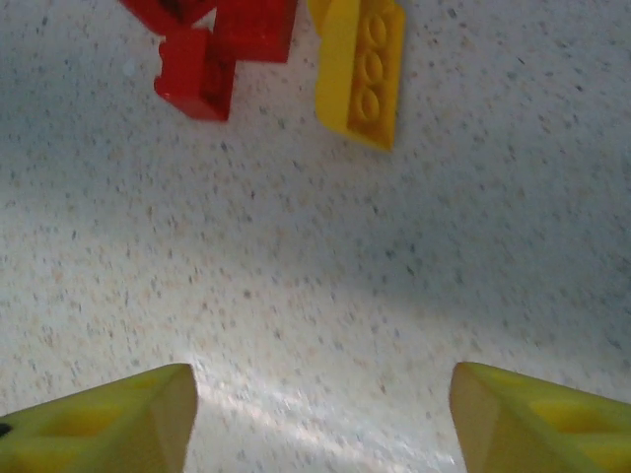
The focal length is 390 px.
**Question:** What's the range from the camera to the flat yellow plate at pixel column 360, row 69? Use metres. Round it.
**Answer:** approx. 0.15 metres

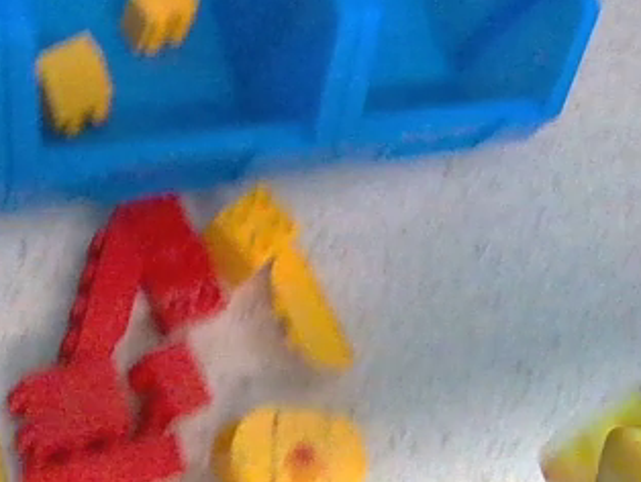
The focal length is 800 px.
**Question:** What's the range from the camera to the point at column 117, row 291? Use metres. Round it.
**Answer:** approx. 0.34 metres

